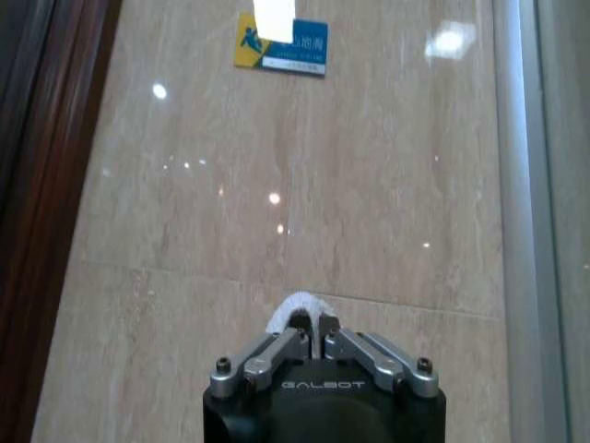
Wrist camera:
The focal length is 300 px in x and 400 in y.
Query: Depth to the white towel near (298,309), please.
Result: Close to 19.5 centimeters.
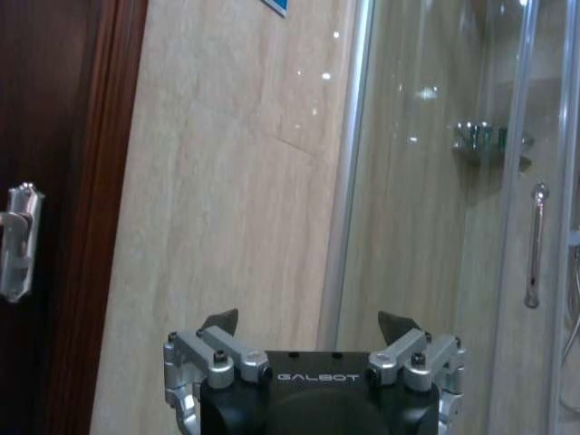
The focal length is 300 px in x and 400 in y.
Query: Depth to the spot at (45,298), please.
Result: Close to 47.8 centimeters.
